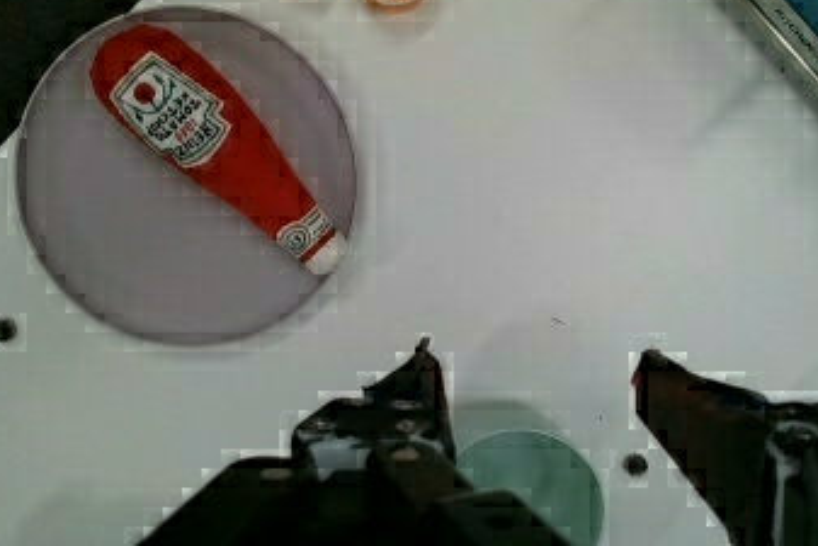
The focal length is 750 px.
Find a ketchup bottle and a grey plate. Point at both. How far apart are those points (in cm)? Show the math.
Ketchup bottle: pixel (217, 146), depth ≈ 48.3 cm
Grey plate: pixel (115, 280), depth ≈ 52.3 cm
Offset across the image ≈ 11.8 cm
Depth offset = 52.3 − 48.3 = 4.0 cm
Total distance = √(offset across the image² + depth offset²) = √(11.8² + 4.0²) = 12.5 cm
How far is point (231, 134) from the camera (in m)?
0.485
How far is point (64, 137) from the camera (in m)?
0.517
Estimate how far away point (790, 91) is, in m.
0.519
